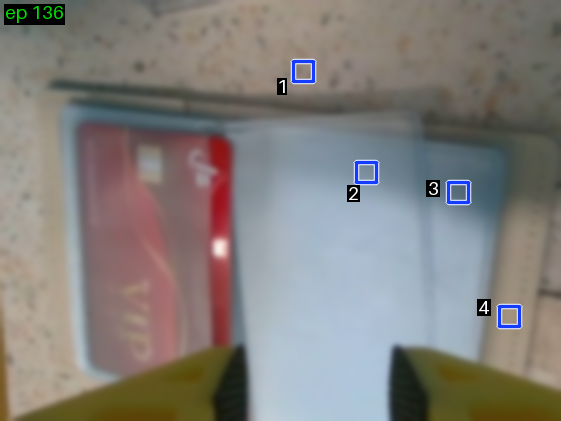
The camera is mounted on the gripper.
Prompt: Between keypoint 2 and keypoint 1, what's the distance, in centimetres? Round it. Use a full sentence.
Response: The real-world distance between keypoint 2 and keypoint 1 is approximately 3 cm.

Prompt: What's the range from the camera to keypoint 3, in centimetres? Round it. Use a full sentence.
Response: The distance from the camera to keypoint 3 is 14 cm.

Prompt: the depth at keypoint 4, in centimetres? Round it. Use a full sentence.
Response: The camera is separated from keypoint 4 by 14 cm.

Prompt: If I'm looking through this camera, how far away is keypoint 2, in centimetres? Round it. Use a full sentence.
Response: The distance from the camera to keypoint 2 is 14 cm.

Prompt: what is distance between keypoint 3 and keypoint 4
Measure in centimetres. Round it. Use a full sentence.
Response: As the crow flies, keypoint 3 to keypoint 4 is 4 cm.

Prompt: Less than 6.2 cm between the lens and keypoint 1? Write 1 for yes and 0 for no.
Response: 0

